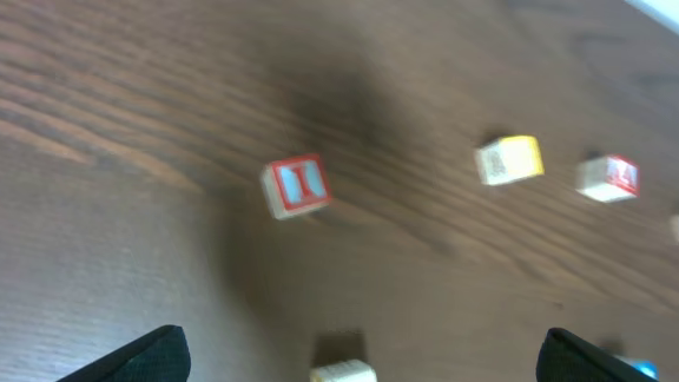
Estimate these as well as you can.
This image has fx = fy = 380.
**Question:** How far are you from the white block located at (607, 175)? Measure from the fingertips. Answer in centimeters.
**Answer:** 32.7 centimeters

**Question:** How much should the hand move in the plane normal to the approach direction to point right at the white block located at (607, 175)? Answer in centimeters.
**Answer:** right 21.6 centimeters; down 4.4 centimeters

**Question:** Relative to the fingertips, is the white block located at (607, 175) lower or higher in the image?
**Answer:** higher

